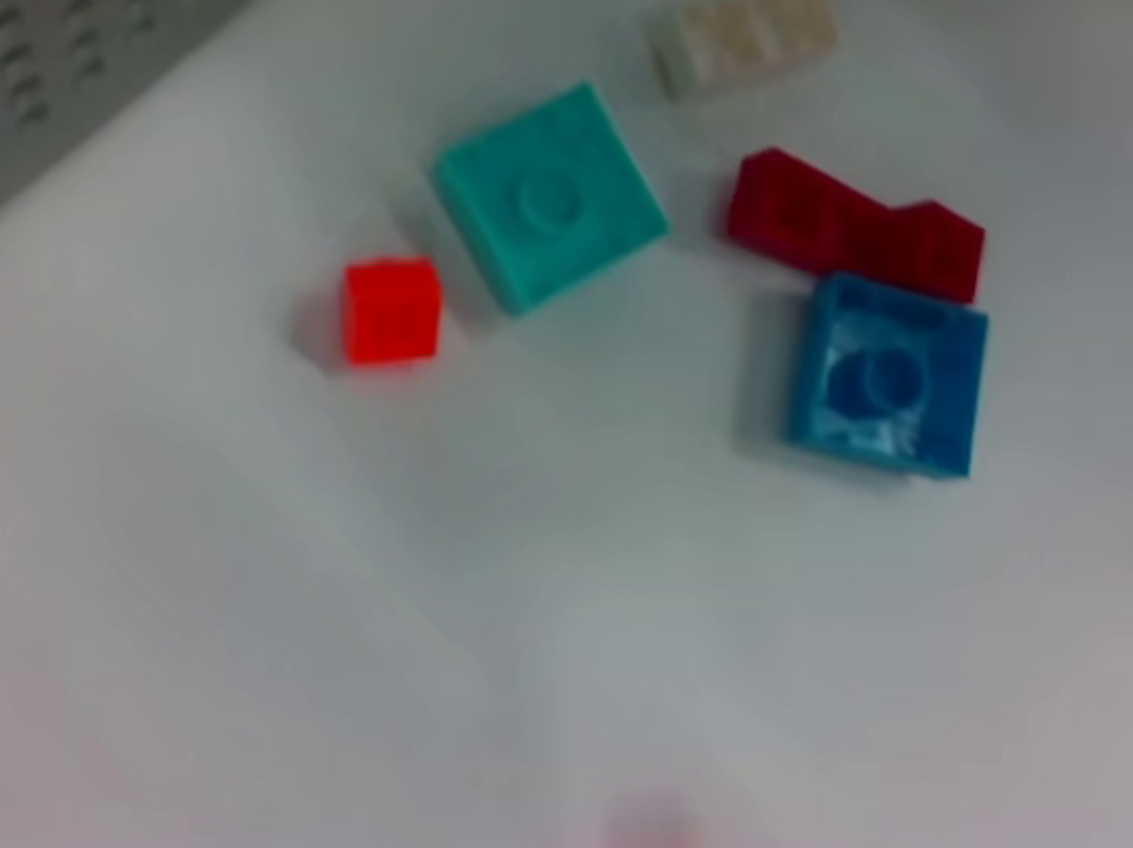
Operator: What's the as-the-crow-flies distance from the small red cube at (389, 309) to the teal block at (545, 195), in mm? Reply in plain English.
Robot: Straight-line distance, the small red cube at (389, 309) to the teal block at (545, 195): 37 mm.
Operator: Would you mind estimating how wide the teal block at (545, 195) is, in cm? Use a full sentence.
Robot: The real-world width of the teal block at (545, 195) is close to 3.5 cm.
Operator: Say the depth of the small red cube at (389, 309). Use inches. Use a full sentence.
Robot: The small red cube at (389, 309) sits 8.5 in from the camera.
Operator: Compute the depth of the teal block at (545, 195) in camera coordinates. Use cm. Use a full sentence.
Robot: The z-distance from the camera to the teal block at (545, 195) is 23.0 cm.
